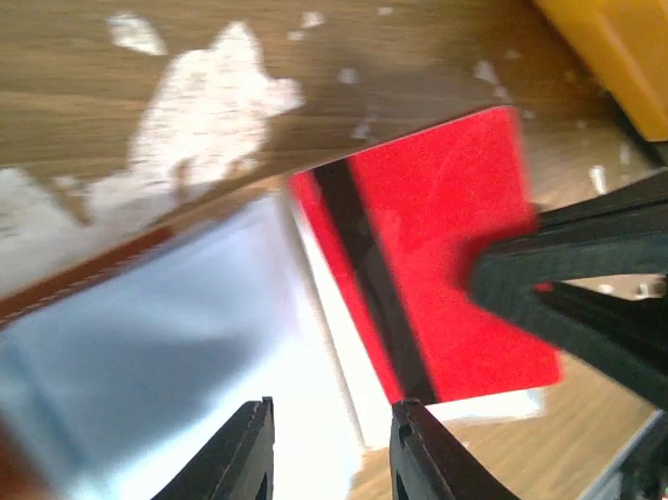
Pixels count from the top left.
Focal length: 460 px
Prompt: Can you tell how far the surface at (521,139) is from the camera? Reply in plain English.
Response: From where the picture was taken, the surface at (521,139) is about 7.6 inches away.

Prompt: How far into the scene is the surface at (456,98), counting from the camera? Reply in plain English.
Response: The camera is separated from the surface at (456,98) by 6.5 inches.

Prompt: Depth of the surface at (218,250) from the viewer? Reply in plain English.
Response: The depth at the surface at (218,250) is 4.4 inches.

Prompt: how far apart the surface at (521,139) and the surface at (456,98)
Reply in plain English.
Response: The distance separating the surface at (521,139) and the surface at (456,98) is roughly 1.8 inches.

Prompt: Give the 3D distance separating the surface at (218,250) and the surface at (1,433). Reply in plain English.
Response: The distance of the surface at (218,250) from the surface at (1,433) is about 2.3 inches.

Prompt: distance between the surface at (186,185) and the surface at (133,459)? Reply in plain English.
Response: Going straight from the surface at (186,185) to the surface at (133,459) covers 2.5 inches.

